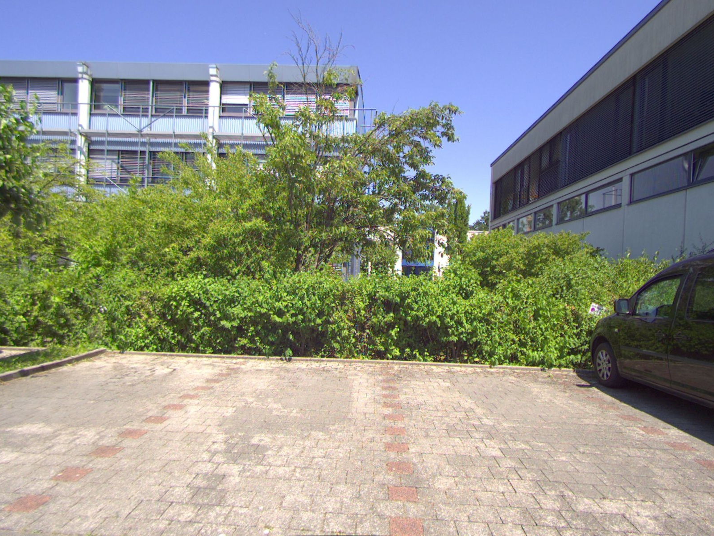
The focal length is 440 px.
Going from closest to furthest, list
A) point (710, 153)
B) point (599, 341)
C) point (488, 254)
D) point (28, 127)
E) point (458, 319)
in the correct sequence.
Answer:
1. point (28, 127)
2. point (599, 341)
3. point (458, 319)
4. point (710, 153)
5. point (488, 254)

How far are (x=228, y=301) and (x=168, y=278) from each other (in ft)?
6.29

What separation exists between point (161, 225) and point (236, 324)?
3427 mm

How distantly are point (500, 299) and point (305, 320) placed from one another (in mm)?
3505

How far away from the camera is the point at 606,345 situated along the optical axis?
6.41 m

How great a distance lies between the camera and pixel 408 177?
11.1m

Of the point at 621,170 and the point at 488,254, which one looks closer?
the point at 621,170

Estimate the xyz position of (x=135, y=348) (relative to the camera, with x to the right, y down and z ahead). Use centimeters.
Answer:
(-403, 140, 784)

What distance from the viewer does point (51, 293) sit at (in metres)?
7.77

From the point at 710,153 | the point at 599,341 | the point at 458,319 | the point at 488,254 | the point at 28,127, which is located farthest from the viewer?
the point at 488,254

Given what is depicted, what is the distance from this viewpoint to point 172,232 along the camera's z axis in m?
8.69

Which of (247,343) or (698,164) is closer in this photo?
(247,343)

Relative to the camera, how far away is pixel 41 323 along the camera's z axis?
26.3 feet

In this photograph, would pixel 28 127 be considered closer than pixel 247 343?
Yes

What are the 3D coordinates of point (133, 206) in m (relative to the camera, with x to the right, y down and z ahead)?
(-4.71, -1.25, 9.09)

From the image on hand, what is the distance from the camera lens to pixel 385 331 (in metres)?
7.77

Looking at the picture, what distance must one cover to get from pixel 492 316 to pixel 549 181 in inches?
640

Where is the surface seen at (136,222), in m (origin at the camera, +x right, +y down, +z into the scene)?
(-4.33, -0.85, 8.52)

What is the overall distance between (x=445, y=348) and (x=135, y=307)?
18.5ft

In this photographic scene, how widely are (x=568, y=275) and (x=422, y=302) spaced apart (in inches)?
188

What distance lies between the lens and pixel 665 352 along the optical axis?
4921 mm

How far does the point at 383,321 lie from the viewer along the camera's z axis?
7.75 meters

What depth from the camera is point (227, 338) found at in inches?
307
